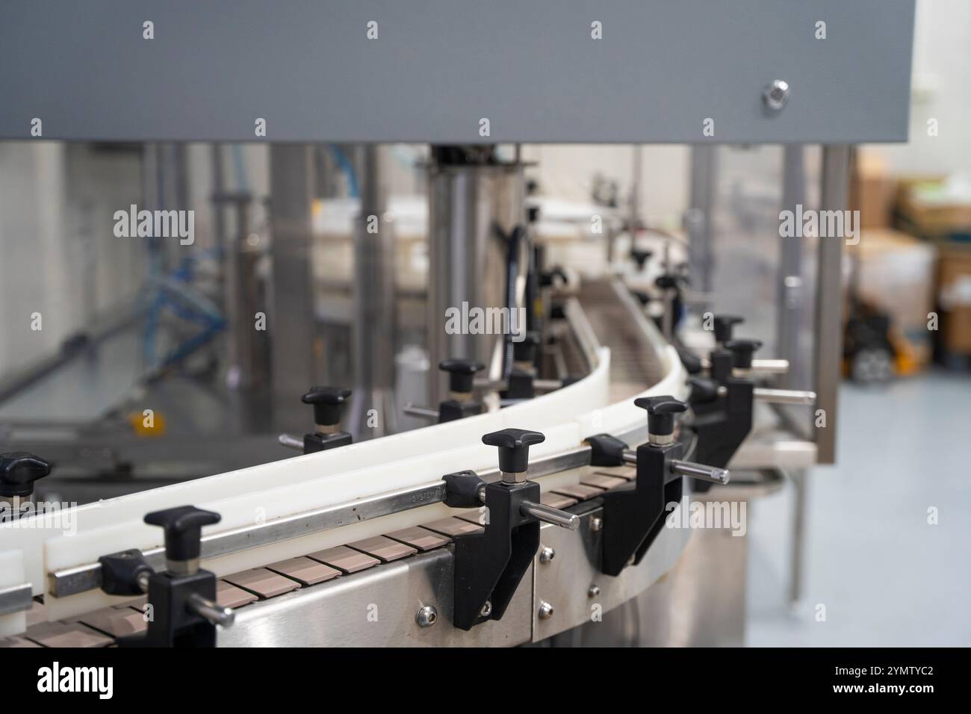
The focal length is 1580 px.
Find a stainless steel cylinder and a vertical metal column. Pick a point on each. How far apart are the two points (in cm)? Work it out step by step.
Stainless steel cylinder: pixel (468, 257), depth ≈ 174.7 cm
Vertical metal column: pixel (828, 298), depth ≈ 206.3 cm
Gap across the image ≈ 46.8 cm
Depth gap = 206.3 - 174.7 = 31.6 cm
Total distance = √(gap across the image² + depth gap²) = √(46.8² + 31.6²) = 56.5 cm
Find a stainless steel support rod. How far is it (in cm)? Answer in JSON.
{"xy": [783, 396], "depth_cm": 151.6}
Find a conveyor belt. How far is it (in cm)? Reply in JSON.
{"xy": [620, 340], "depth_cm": 187.9}
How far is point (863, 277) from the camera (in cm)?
495.4
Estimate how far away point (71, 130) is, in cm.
131.8
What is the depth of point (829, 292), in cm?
205.8
